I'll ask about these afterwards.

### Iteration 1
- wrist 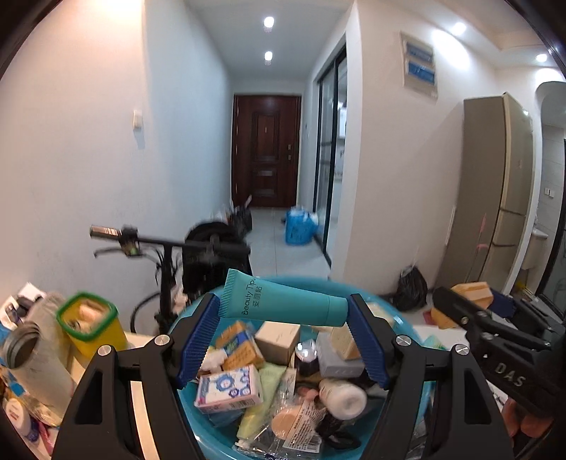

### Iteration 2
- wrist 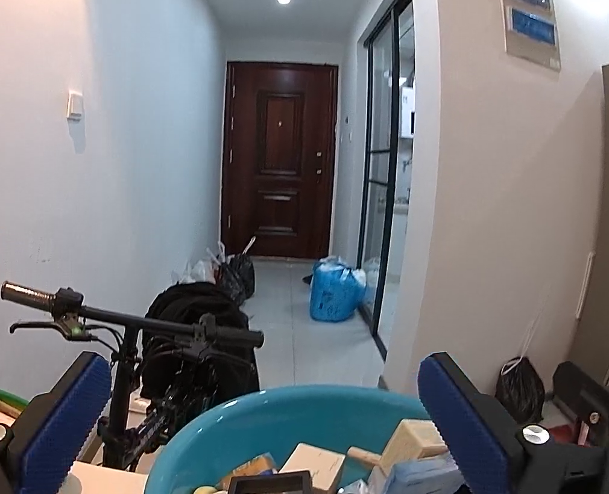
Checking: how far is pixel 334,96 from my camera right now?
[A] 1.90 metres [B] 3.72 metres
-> [B] 3.72 metres
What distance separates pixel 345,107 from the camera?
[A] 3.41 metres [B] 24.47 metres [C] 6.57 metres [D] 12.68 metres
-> [A] 3.41 metres
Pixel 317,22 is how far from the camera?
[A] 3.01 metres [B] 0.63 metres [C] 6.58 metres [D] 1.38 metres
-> [A] 3.01 metres
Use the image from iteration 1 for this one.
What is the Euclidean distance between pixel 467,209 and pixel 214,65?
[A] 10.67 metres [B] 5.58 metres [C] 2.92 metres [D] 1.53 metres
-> [C] 2.92 metres
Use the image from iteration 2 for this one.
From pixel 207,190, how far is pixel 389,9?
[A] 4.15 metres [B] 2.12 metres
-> [B] 2.12 metres
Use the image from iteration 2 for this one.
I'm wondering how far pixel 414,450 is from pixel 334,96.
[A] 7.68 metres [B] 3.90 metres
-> [B] 3.90 metres
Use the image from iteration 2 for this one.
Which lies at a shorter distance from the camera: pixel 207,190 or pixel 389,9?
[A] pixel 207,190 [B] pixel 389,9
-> [B] pixel 389,9
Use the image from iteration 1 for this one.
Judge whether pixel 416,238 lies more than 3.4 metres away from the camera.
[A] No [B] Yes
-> [A] No
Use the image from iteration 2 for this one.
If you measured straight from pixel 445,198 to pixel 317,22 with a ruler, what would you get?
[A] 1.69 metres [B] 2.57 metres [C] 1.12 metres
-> [B] 2.57 metres
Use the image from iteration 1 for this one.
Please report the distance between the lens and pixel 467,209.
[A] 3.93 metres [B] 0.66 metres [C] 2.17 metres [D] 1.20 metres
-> [D] 1.20 metres
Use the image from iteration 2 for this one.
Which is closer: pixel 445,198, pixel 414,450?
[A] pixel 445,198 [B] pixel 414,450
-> [B] pixel 414,450
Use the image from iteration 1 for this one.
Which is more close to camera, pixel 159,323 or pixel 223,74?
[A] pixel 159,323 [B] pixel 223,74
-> [A] pixel 159,323
